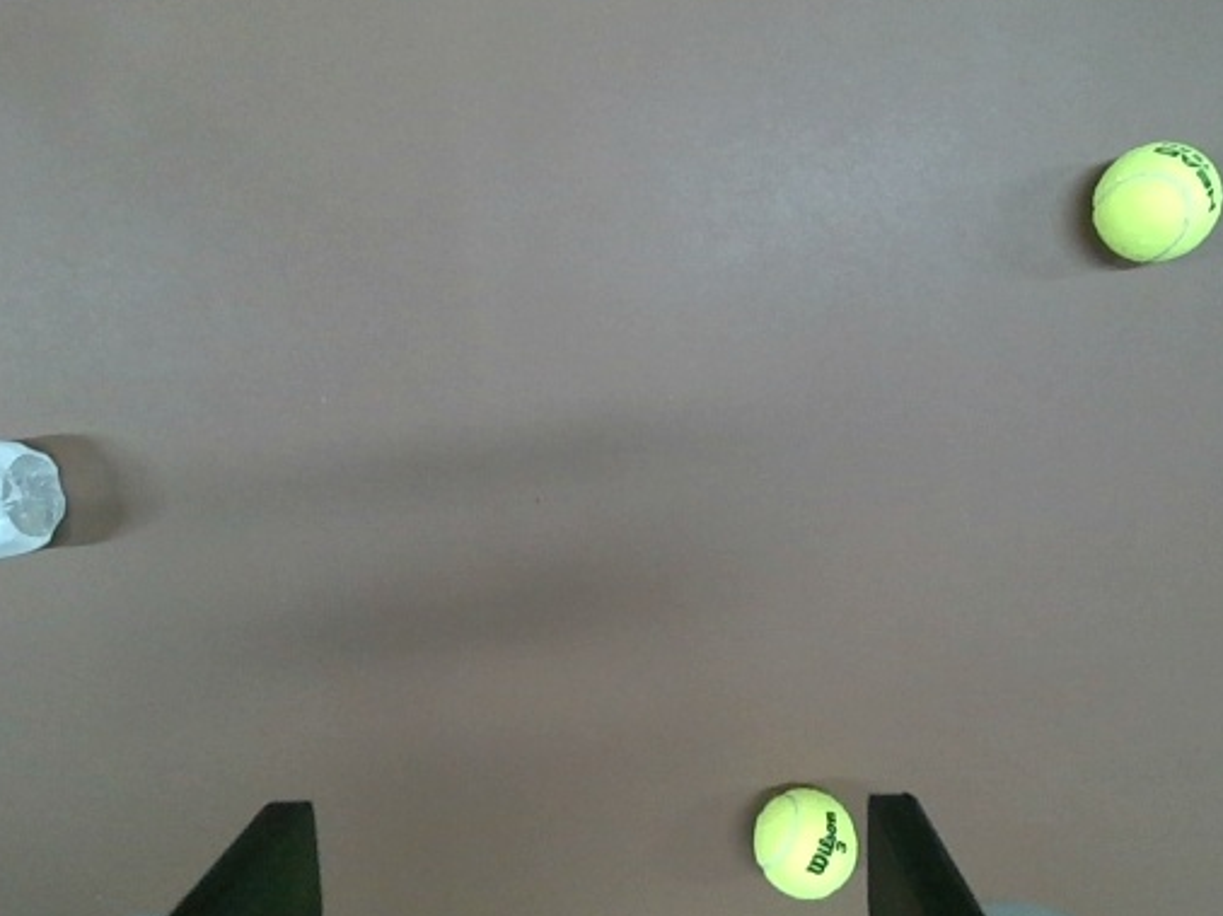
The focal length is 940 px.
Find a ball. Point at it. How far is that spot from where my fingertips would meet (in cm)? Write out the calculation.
Where the fingertips would meet: pixel (594, 810), depth: about 16.4 cm
Ball: pixel (1158, 201), depth: about 51.0 cm
Forward = object depth - fingertip depth = 51.0 - 16.4 = 34.6 cm
Right of the fingertips: about 28.7 cm
Down from the fingertips: about -20.7 cm
Distance = sqrt(forward^2 + right^2 + down^2) = sqrt(34.6^2 + 28.7^2 + (-20.7)^2) = 49.5 cm
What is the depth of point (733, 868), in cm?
66.4
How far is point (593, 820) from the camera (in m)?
0.661
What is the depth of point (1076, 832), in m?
0.649
